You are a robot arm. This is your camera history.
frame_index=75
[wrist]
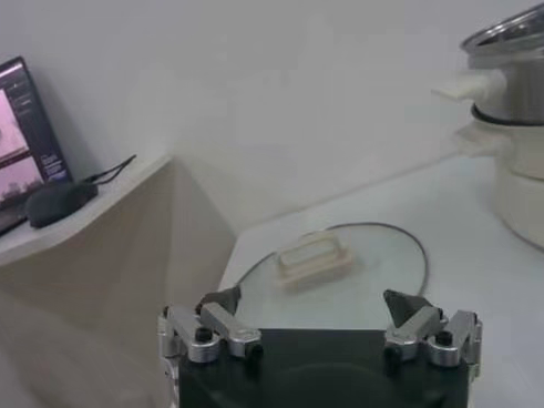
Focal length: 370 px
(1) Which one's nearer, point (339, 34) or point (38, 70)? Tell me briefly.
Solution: Point (339, 34) sits closer.
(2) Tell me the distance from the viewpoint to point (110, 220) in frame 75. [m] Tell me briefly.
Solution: Roughly 0.81 m.
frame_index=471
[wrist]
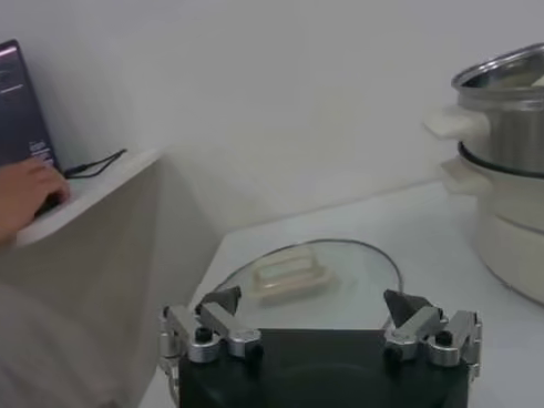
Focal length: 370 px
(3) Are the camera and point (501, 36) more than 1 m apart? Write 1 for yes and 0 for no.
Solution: 0
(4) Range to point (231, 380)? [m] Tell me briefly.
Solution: Estimated at 0.13 m.
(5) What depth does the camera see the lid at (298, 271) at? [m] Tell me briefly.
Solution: It's about 0.47 m away.
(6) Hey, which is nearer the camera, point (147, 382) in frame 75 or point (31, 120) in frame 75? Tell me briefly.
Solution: Point (31, 120) in frame 75, it seems.
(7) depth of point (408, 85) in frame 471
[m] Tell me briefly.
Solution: Approximately 0.62 m.
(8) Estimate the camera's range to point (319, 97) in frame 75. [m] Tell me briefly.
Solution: 0.66 m or so.
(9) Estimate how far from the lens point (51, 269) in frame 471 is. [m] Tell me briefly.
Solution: Approximately 0.89 m.
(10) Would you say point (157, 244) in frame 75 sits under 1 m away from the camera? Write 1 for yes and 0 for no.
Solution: 1
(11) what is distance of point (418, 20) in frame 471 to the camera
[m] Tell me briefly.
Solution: About 0.58 m.
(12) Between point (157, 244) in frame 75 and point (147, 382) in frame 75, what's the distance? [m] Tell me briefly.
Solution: About 0.42 m apart.
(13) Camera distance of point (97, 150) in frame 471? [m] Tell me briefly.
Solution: Depth: 0.76 m.
